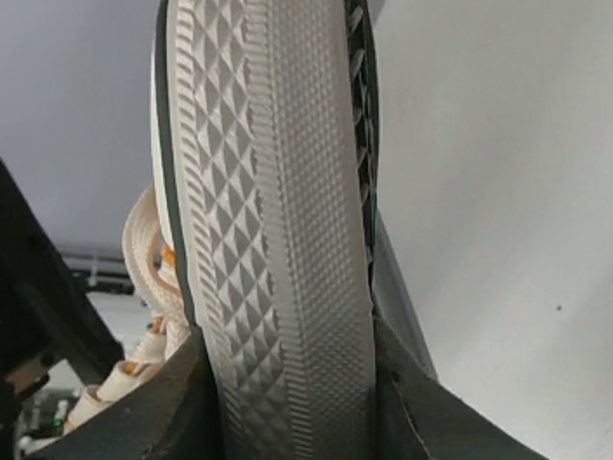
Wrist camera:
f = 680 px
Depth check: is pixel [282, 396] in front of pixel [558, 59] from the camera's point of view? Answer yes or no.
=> Yes.
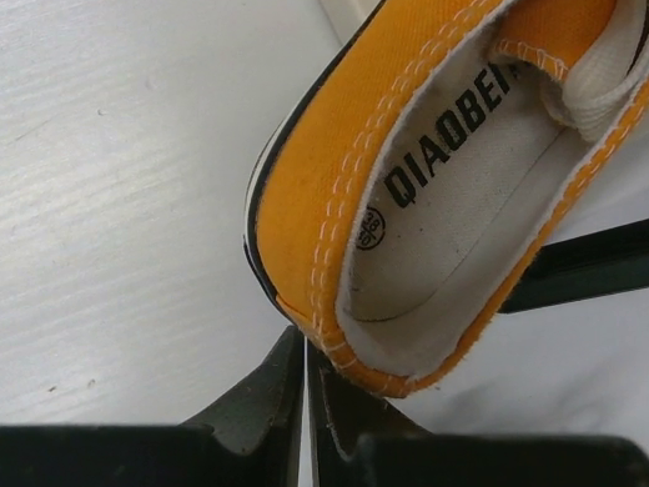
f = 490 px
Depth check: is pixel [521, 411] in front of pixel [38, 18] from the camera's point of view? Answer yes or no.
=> No.
